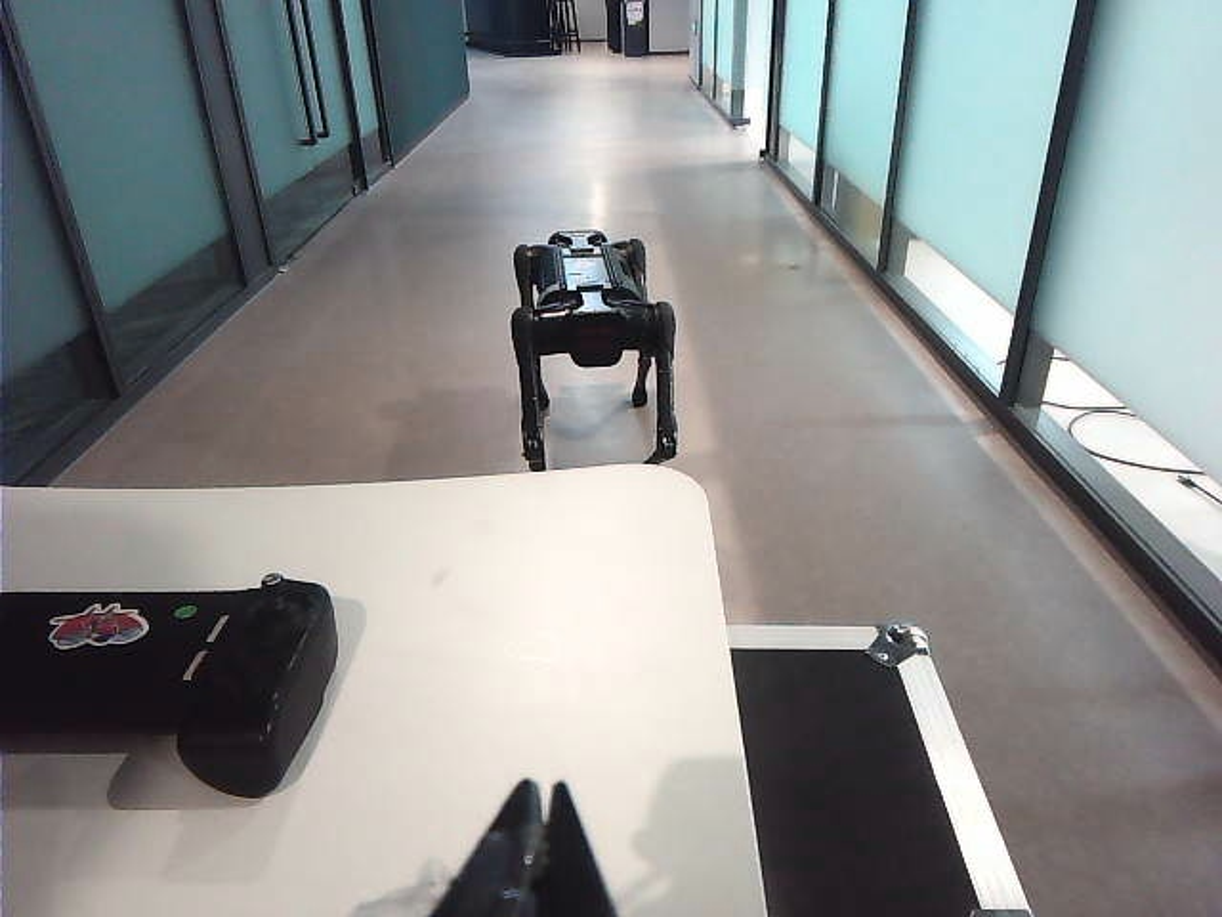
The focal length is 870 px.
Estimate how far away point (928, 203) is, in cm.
250.3
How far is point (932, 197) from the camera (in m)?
2.483
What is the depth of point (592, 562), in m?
0.499
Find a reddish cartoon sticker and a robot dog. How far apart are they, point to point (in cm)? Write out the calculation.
Reddish cartoon sticker: at (111, 625), depth: about 41.5 cm
Robot dog: at (592, 314), depth: about 159.4 cm
Offset across the image: about 39.0 cm
Depth offset = 159.4 - 41.5 = 117.9 cm
Distance = sqrt(offset across the image^2 + depth offset^2) = sqrt(39.0^2 + 117.9^2) = 124.2 cm
